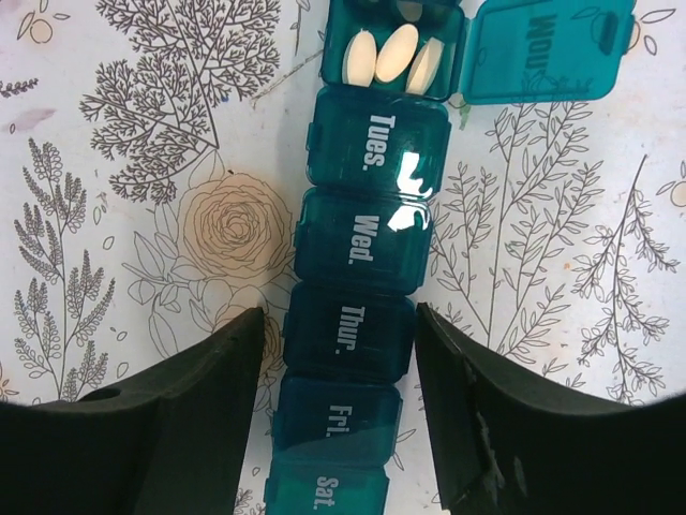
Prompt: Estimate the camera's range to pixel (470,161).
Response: approx. 5.7 inches

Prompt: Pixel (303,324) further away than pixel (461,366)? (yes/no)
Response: yes

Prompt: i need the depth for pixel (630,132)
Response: approx. 5.6 inches

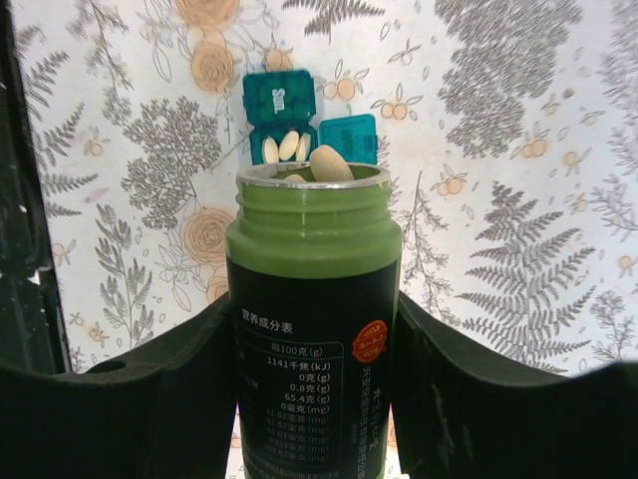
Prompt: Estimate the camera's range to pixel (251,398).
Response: approx. 4.2 inches

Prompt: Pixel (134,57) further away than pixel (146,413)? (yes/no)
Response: yes

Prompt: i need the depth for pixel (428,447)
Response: approx. 3.4 inches

